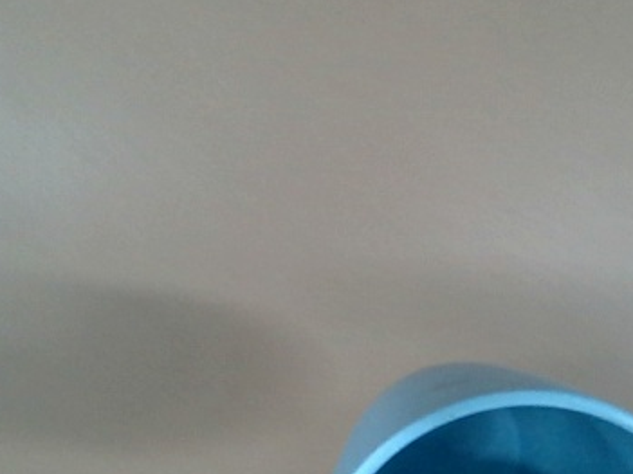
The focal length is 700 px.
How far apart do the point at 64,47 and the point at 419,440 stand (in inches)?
9.06

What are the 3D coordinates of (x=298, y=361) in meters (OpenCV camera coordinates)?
(-0.008, 0.059, 0.330)

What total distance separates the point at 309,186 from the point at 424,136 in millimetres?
59

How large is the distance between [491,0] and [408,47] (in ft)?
0.150

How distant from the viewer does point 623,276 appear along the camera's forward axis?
1.107 ft

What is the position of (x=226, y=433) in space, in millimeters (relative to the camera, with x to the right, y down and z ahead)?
(-42, 93, 329)

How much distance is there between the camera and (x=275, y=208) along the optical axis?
1.077ft

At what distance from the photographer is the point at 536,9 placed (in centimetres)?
33.3

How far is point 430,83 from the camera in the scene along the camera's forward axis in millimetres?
331

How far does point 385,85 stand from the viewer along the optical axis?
1.083 feet

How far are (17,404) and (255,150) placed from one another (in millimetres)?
159

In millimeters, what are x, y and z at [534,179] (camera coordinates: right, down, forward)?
(106, -28, 334)

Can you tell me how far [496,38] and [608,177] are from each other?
87 millimetres

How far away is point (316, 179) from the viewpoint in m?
0.329

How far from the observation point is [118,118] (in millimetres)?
324

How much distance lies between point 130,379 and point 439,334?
0.146 metres

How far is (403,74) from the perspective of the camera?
13.01 inches

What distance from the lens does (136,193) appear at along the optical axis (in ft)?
1.067
